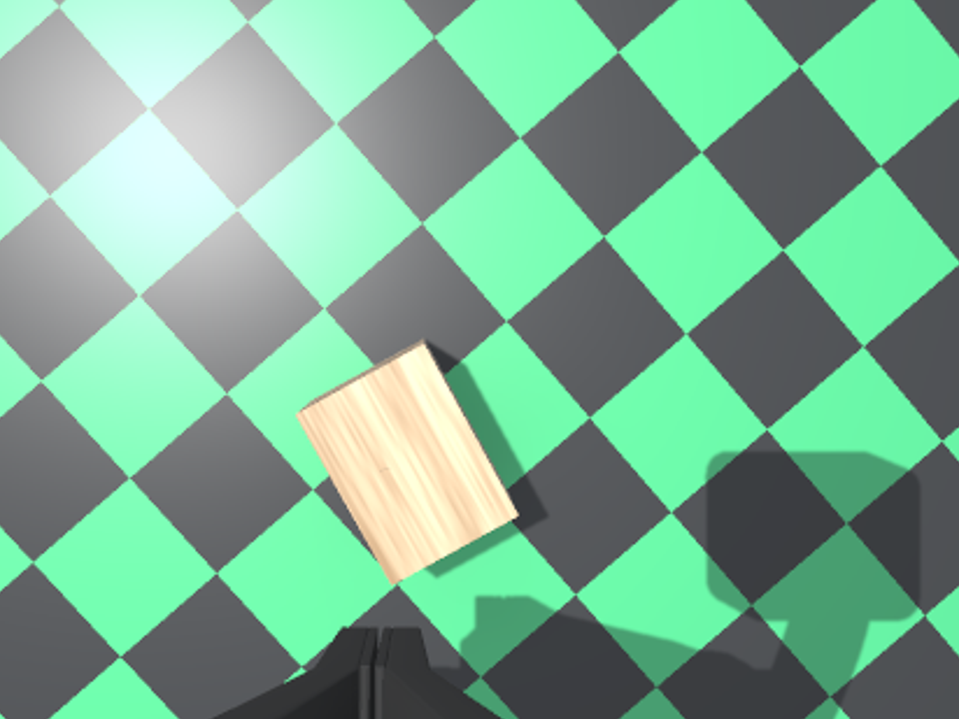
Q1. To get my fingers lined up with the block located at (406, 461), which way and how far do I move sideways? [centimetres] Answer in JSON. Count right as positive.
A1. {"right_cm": 0.2}

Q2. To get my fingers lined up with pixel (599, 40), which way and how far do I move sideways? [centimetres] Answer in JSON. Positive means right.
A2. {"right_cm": 4.7}

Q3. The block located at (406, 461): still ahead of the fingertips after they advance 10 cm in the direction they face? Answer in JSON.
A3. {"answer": false}

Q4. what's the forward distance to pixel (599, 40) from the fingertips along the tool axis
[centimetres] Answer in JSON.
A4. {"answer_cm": 8.4}

